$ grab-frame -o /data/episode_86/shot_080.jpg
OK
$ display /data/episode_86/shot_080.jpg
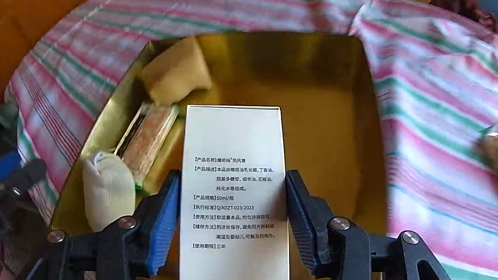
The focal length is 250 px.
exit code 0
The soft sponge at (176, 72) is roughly 8 cm across.
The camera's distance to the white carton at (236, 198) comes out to 11 cm.
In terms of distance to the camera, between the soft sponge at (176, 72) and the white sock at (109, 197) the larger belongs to the soft sponge.
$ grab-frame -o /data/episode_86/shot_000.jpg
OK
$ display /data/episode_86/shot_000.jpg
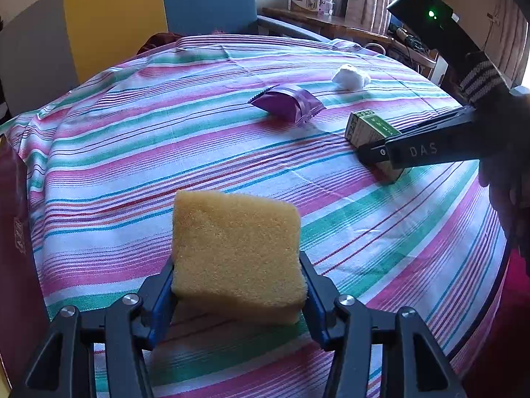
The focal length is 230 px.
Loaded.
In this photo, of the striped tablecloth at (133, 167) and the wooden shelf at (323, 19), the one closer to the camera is the striped tablecloth.
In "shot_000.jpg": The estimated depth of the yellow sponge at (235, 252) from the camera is 9 cm.
